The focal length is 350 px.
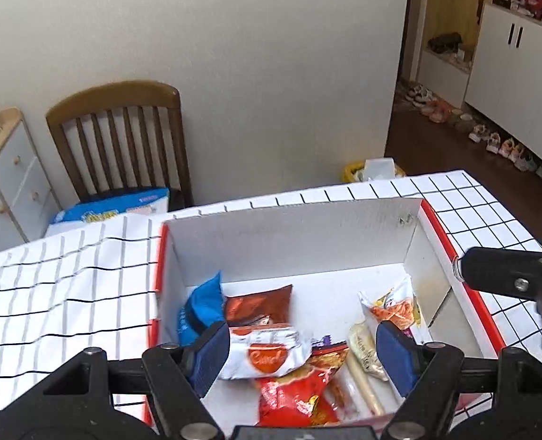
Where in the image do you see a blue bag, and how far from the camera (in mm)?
[201,302], 329 mm

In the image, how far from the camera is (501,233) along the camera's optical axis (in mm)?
455

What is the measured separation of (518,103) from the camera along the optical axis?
174.1 centimetres

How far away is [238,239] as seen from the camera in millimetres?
366

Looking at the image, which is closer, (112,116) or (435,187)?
(435,187)

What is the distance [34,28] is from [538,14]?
2662mm

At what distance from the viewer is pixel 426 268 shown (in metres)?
0.351

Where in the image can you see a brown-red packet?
[260, 304]

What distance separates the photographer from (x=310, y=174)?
4.454 ft

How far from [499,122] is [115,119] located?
224.9 cm

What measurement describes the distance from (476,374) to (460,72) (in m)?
2.748

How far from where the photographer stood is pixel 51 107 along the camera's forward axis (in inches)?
34.84

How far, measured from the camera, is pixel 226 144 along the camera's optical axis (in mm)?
1178

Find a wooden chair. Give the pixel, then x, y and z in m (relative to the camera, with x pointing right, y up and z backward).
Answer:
(118, 141), at (-0.482, 0.250, -1.027)

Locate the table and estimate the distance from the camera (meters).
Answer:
[24, 288], 0.410 meters

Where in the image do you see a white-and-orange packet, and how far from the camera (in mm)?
(262, 354), 251 mm

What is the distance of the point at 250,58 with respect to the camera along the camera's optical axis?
1002 mm

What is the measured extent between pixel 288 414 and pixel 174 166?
947mm

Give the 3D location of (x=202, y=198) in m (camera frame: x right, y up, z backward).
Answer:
(-0.253, 0.081, -1.289)

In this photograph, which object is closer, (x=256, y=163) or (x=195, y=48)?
(x=195, y=48)

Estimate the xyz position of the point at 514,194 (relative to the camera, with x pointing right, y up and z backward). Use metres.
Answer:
(1.416, 0.176, -1.715)

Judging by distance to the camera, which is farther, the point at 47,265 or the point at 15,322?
the point at 47,265

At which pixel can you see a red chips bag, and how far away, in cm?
(296, 394), 25.1 cm
